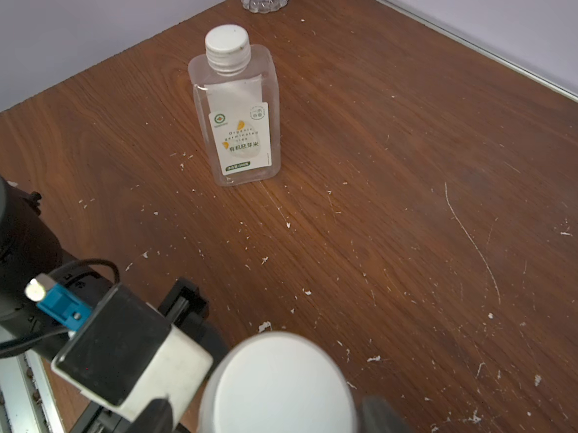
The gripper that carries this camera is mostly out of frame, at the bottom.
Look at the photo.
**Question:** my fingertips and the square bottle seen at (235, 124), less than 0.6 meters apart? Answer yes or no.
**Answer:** Yes

